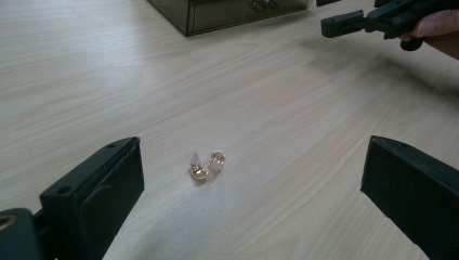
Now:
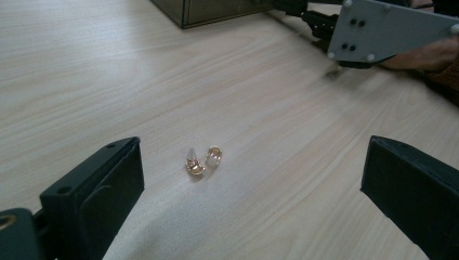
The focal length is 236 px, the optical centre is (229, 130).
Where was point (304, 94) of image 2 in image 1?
[306, 100]
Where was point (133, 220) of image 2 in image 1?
[138, 223]
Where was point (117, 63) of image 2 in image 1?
[123, 69]
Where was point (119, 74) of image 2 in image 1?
[125, 80]
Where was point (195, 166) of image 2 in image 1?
[198, 170]
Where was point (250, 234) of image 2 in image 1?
[252, 238]
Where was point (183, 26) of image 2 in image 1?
[187, 34]
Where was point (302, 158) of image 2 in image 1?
[304, 163]
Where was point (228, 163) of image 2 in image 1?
[231, 167]
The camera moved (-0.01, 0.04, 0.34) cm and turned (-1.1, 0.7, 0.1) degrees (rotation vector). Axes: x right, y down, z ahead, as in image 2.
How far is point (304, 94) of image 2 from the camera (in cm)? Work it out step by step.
Same point in image 1: (306, 100)
Lens distortion: small
With the camera's turn undone = (306, 100) rotated by (1.1, -0.7, -0.1) degrees = (303, 95)
Shift in x = 303 − 304 = -1 px, too small to triangulate
Estimated depth ≈ 22.9 cm
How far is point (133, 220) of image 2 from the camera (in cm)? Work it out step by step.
Same point in image 1: (138, 223)
Lens distortion: small
With the camera's turn undone = (138, 223) rotated by (1.1, -0.7, -0.1) degrees = (136, 218)
Shift in x = 136 − 133 = 3 px, too small to triangulate
Estimated depth ≈ 13.0 cm
